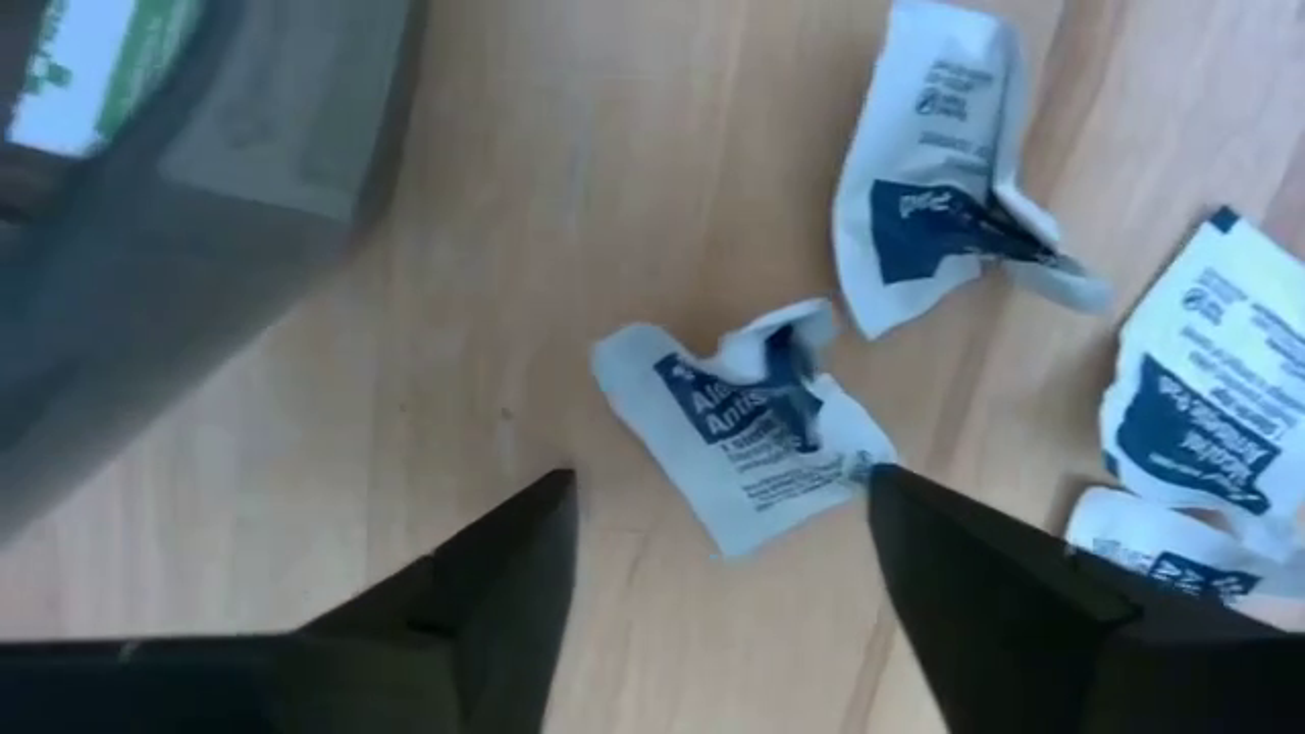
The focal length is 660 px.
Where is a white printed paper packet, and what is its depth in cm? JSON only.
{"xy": [1204, 406], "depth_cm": 11.5}
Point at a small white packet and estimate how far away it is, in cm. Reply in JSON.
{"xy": [763, 439], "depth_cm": 10.7}
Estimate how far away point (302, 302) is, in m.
0.094
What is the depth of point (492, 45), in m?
0.088
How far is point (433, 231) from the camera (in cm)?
9.3
